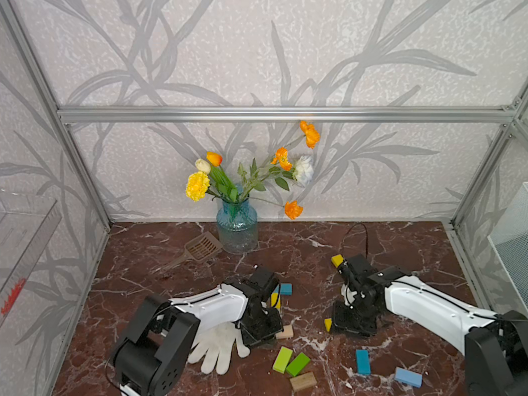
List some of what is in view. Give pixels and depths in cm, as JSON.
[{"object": "dark wood block", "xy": [306, 380], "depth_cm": 88.2}, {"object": "dark green block", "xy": [297, 366], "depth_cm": 90.7}, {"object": "blue glass vase", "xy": [238, 236], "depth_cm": 106.8}, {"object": "lime green block", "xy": [284, 355], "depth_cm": 92.5}]
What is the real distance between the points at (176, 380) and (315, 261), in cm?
66.5
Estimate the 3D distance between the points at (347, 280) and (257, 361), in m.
0.320
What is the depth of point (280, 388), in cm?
88.3
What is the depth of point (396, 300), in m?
0.645
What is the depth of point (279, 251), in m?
1.155
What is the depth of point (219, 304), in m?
0.651
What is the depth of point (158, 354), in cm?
52.0
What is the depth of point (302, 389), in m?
0.878
